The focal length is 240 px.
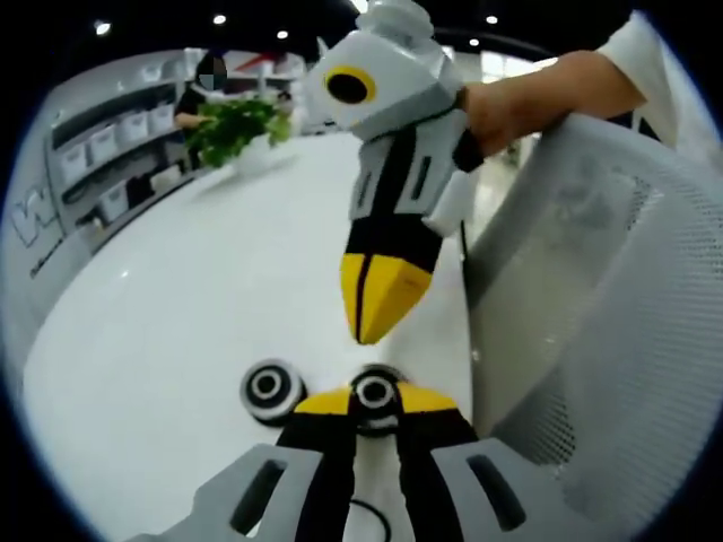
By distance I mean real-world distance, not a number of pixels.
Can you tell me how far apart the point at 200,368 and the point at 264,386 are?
0.269ft

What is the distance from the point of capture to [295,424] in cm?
7.4

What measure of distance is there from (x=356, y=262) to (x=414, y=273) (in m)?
0.037

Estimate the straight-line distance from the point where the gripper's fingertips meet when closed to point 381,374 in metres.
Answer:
0.019

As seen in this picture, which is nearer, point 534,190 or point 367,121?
point 367,121

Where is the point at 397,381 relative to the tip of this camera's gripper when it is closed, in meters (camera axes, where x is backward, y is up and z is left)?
(-0.014, -0.002, -0.013)

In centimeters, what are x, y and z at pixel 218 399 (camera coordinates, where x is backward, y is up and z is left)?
(-13.7, -9.1, 11.1)

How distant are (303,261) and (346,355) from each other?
0.133 m

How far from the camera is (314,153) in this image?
34.14 inches

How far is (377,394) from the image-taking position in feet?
0.415

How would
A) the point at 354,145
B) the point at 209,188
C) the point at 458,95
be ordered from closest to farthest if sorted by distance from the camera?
the point at 458,95 < the point at 209,188 < the point at 354,145

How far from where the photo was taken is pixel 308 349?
171 millimetres

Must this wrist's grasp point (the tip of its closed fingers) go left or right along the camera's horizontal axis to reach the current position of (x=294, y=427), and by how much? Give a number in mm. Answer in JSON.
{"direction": "left", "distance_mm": 30}

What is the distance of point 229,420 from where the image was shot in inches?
4.89

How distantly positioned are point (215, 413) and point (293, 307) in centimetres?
11.6

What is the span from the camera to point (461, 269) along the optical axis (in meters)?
0.231

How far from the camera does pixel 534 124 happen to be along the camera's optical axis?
0.453ft

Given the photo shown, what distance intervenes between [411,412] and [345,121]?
158 mm

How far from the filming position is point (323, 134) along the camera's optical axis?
1.585 metres

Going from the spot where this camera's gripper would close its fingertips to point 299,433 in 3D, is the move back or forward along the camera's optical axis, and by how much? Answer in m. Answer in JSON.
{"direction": "back", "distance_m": 0.047}

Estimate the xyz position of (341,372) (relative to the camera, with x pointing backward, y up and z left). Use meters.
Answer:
(-0.155, -0.065, 0.018)

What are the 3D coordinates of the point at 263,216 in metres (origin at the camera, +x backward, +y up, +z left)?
(-0.381, 0.106, 0.181)

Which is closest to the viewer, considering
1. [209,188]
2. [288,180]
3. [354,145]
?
[288,180]

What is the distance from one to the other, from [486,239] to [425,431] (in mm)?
212

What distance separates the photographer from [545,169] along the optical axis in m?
0.153

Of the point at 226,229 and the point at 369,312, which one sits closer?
the point at 369,312

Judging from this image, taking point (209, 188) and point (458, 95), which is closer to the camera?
point (458, 95)
